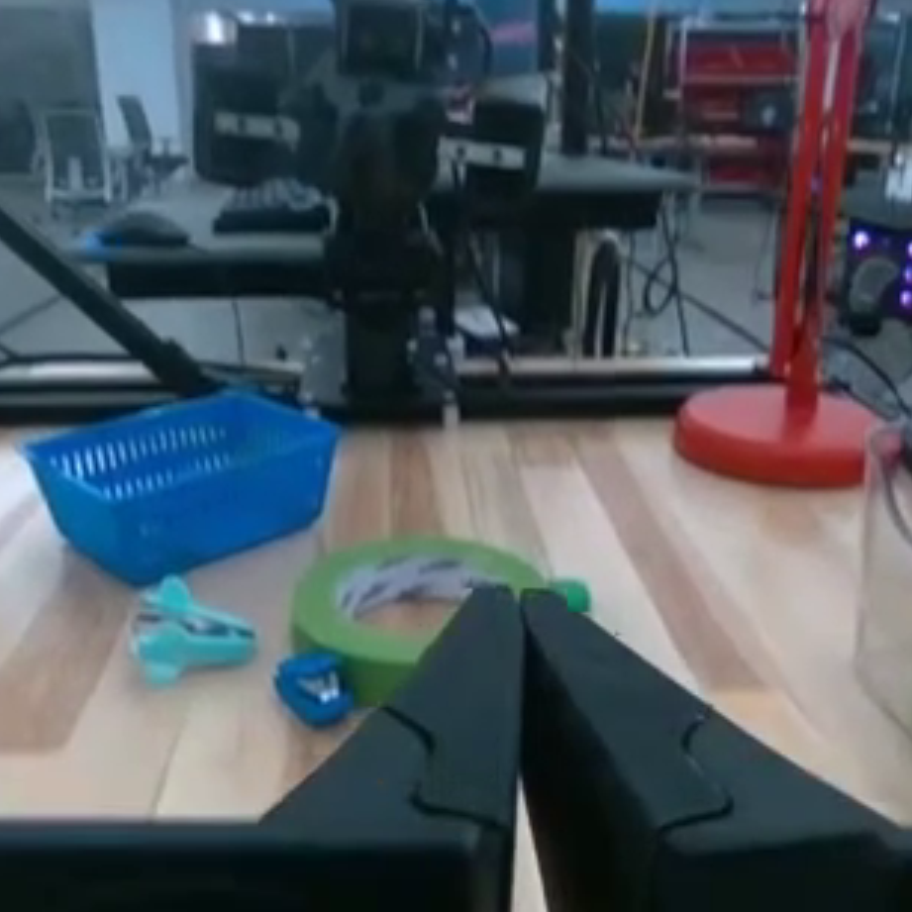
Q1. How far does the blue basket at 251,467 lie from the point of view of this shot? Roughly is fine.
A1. 0.52 meters or so.

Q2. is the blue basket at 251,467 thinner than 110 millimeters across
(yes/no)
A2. No

